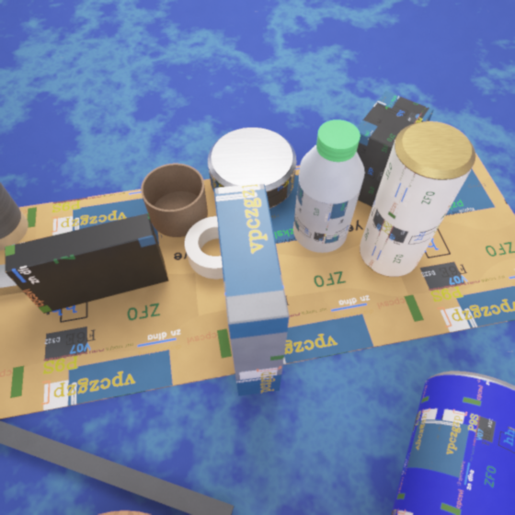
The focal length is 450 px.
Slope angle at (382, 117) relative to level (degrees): 0 deg
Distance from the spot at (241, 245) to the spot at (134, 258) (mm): 133 mm
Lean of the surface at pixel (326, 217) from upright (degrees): 0 deg
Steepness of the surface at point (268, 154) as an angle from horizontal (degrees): 0 deg
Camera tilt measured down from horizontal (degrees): 58 deg
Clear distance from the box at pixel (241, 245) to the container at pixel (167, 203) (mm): 70 mm
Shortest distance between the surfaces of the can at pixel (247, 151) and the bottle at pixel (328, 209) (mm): 21 mm
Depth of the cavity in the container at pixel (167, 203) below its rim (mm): 37 mm
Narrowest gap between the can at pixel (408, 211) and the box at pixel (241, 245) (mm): 93 mm
